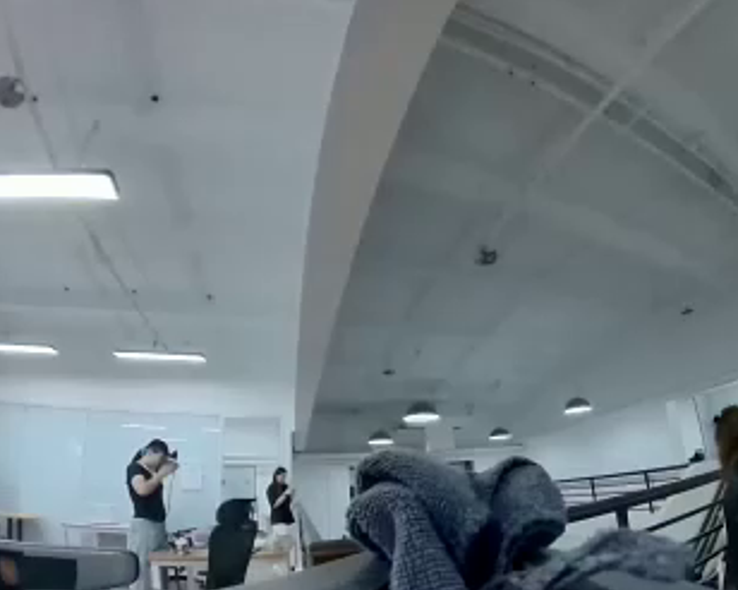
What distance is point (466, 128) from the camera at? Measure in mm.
2391 mm
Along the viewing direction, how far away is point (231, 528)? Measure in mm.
1764 mm
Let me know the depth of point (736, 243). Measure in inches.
111.7 in
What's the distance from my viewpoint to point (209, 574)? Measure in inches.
60.2 in
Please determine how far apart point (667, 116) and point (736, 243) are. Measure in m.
2.445 m
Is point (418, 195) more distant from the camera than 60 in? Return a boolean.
true
